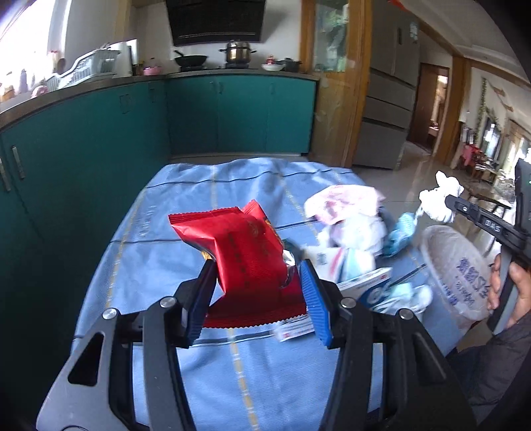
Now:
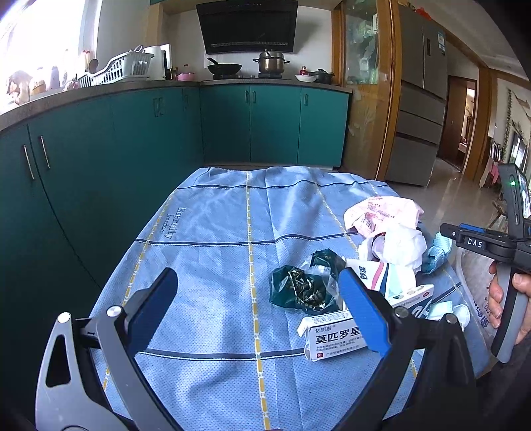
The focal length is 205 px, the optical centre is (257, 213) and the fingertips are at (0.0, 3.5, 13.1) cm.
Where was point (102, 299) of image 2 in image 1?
[90, 300]
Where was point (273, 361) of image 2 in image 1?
[246, 343]
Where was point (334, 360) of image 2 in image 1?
[302, 339]
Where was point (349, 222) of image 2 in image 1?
[310, 210]
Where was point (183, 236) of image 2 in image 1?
[155, 234]
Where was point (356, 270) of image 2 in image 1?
[314, 258]
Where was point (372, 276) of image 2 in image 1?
[331, 261]
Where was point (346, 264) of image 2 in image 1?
[305, 252]
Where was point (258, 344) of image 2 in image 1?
[230, 329]
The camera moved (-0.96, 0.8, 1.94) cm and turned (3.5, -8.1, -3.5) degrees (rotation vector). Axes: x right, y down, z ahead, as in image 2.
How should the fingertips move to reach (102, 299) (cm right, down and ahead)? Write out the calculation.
In image 1: (90, 300)
Lens distortion: too large to triangulate
Depth ~ 17.3 cm
Right of the camera ~ -18.3 cm
Down from the camera ~ 10.2 cm
From the fingertips = (right, down, depth) - fingertips = (-18.3, 10.2, 17.3) - (0.0, 3.5, 13.1) = (-18.3, 6.7, 4.2) cm
Between the fingers? no
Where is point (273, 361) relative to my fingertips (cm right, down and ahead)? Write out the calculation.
In image 1: (246, 343)
Lens distortion: too large to triangulate
Depth ~ 14.7 cm
Right of the camera ~ 1.5 cm
Down from the camera ~ 13.3 cm
From the fingertips = (right, down, depth) - fingertips = (1.5, 13.3, 14.7) - (0.0, 3.5, 13.1) = (1.5, 9.8, 1.6) cm
Between the fingers? no
